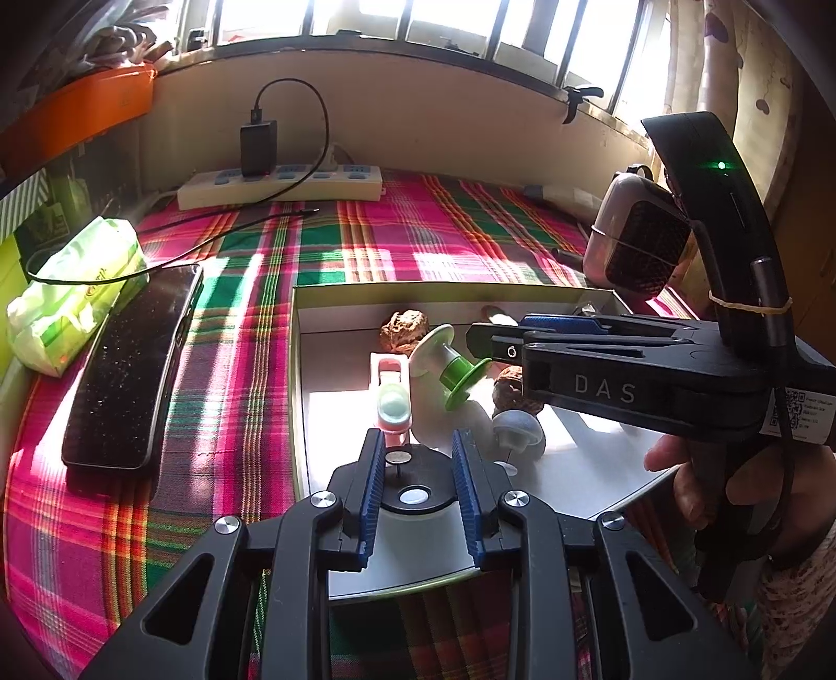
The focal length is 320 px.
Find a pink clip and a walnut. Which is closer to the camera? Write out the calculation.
Pink clip: at (391, 403), depth ≈ 14.0 cm
Walnut: at (402, 330), depth ≈ 16.7 cm
Depths: 14.0 < 16.7
Closer: pink clip
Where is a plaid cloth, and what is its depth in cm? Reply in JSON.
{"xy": [235, 324], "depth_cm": 18.2}
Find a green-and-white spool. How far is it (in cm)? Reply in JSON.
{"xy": [449, 366], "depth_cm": 16.5}
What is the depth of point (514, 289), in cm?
20.4
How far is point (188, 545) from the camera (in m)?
0.095
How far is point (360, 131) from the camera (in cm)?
39.2
